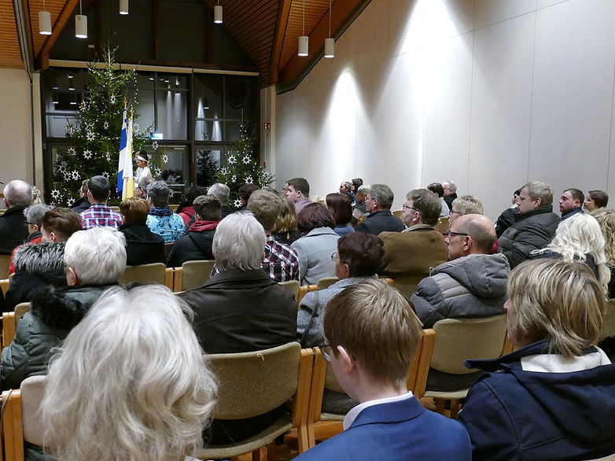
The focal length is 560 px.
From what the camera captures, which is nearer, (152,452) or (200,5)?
(152,452)

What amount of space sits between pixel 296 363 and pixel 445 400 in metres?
1.92

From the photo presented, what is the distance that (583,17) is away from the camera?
692cm

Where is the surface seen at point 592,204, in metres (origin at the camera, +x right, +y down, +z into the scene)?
(3.09, -0.28, 6.18)

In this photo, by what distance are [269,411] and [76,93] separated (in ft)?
42.0

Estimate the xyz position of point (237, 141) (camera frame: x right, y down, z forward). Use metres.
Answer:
(-1.74, -2.23, 13.92)

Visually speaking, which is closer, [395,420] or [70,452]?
[70,452]

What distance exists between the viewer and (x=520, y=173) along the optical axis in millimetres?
7884

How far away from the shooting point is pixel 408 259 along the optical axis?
389 centimetres

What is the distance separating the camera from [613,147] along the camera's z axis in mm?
6493

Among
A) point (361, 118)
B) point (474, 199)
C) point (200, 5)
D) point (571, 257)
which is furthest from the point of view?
point (200, 5)

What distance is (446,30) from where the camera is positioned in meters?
9.40

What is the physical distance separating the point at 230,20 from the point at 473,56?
737 centimetres

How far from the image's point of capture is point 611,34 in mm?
6566

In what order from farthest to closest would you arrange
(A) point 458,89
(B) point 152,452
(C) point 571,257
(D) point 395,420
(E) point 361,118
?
(E) point 361,118 > (A) point 458,89 > (C) point 571,257 > (D) point 395,420 > (B) point 152,452

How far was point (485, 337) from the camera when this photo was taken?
285 cm

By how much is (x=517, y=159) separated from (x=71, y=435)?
307 inches

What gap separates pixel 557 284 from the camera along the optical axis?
166 cm

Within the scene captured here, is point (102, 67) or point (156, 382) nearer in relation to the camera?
point (156, 382)

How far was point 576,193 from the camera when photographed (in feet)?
20.3

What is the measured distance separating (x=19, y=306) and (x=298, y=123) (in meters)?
11.9

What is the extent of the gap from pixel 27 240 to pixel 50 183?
9224 millimetres

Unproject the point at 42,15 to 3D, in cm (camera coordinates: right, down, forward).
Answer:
(-425, -344, 884)
